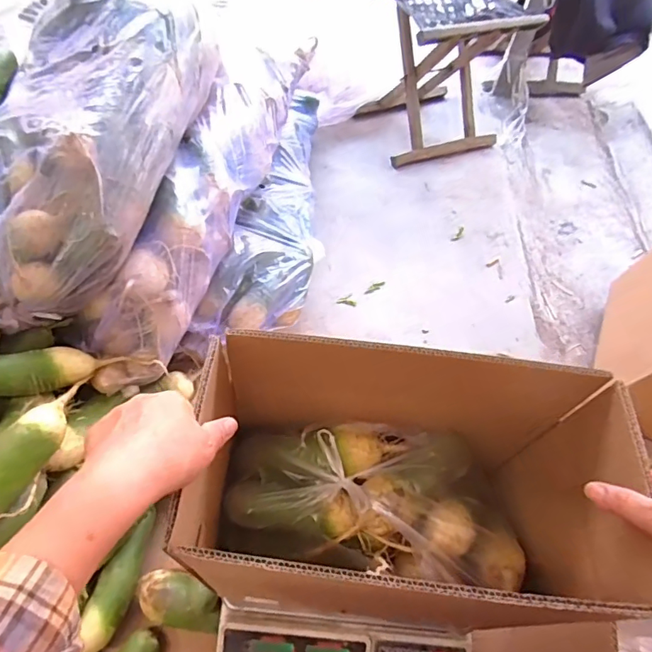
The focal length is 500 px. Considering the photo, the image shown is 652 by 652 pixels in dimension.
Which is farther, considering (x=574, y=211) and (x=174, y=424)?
(x=574, y=211)

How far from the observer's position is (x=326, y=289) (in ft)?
3.43

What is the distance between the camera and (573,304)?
1.14 metres

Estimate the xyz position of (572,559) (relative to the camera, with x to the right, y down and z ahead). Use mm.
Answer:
(229, 219, 477)

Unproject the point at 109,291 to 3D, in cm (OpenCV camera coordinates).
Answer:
(-31.4, -5.0, 69.2)

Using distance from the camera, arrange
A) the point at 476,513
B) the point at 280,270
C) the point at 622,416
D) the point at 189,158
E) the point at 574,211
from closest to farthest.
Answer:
the point at 622,416 → the point at 476,513 → the point at 189,158 → the point at 280,270 → the point at 574,211

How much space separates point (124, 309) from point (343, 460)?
37.8 centimetres

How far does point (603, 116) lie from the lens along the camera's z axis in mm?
1568

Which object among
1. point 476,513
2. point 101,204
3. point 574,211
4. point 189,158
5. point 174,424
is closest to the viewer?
point 174,424

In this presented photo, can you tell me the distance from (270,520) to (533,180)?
121.0 centimetres

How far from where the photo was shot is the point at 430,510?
1.637 feet

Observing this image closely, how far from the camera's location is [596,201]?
1343 mm

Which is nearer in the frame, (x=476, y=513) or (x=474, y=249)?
(x=476, y=513)

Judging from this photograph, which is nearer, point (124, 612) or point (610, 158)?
point (124, 612)

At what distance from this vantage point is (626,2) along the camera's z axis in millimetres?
1367

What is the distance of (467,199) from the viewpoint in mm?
1257

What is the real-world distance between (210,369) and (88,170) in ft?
1.23

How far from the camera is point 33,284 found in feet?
2.03

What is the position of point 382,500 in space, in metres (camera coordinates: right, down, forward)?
(0.054, 0.173, 0.489)

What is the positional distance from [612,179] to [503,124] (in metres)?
0.33

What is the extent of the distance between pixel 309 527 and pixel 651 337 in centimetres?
64.4

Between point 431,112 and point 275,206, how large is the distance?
2.523 ft

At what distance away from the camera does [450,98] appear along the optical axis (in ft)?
4.92
